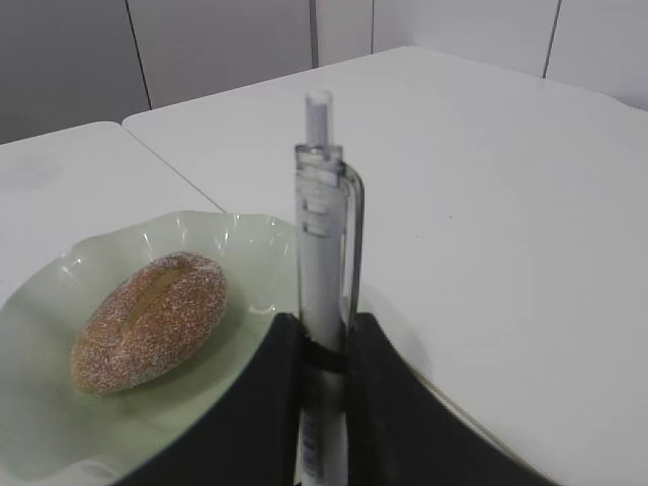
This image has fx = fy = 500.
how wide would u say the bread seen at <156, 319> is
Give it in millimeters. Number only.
58
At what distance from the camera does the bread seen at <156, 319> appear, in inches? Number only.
11.3
